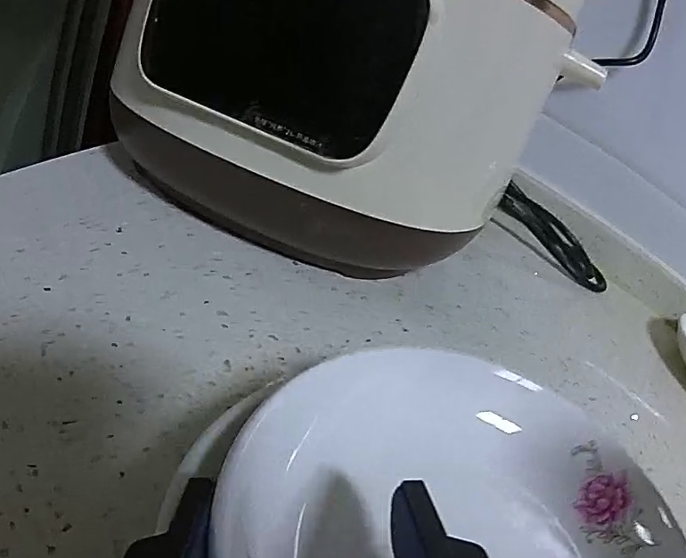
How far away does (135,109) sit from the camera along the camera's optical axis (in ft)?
0.753

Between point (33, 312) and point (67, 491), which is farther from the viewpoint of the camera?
point (33, 312)

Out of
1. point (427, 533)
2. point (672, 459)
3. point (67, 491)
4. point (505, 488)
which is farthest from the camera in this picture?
point (672, 459)

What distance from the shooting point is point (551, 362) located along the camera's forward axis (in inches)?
11.48

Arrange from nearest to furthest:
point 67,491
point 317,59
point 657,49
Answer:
point 67,491
point 317,59
point 657,49

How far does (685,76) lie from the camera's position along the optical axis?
0.376 m

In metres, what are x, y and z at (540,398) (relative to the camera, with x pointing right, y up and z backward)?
(0.066, -0.038, -0.170)

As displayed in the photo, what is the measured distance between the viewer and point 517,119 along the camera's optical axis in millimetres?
233

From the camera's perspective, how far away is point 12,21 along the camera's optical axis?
0.437 meters

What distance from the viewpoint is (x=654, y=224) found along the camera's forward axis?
42.7cm

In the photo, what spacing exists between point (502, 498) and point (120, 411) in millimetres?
122

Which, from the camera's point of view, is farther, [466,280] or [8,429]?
[466,280]

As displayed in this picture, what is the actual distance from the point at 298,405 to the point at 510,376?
7.3cm

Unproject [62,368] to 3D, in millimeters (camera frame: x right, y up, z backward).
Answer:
(-89, -27, -158)

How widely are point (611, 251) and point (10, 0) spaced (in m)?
0.610

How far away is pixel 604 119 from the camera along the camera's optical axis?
418mm

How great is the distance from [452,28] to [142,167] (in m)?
0.161

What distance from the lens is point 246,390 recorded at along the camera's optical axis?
0.184m

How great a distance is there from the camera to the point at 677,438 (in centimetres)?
28.6

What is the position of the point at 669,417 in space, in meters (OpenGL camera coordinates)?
(0.213, -0.082, -0.303)

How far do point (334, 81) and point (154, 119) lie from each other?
0.280 ft

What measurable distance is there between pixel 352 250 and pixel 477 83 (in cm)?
9.3

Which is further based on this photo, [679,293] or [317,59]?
[679,293]
